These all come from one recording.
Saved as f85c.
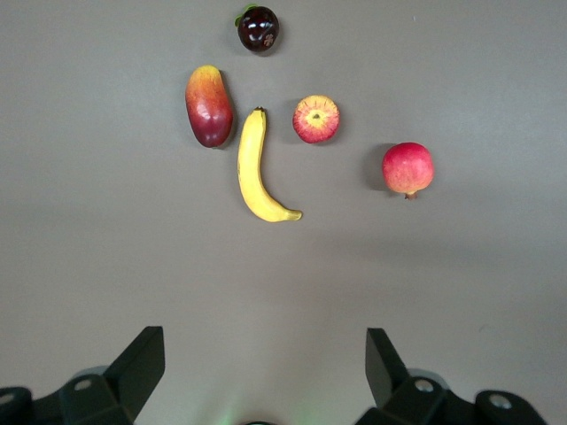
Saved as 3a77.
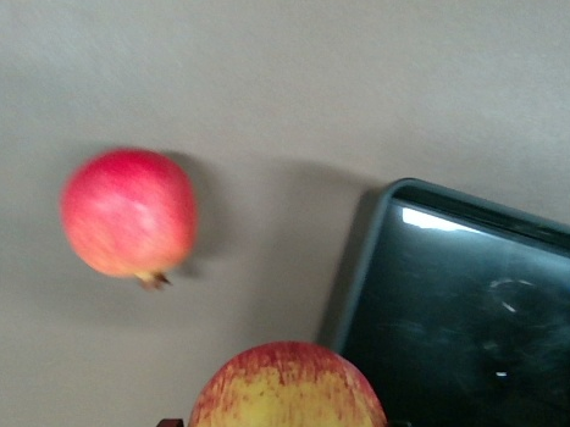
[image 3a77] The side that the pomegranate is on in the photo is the left.
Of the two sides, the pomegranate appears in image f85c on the right.
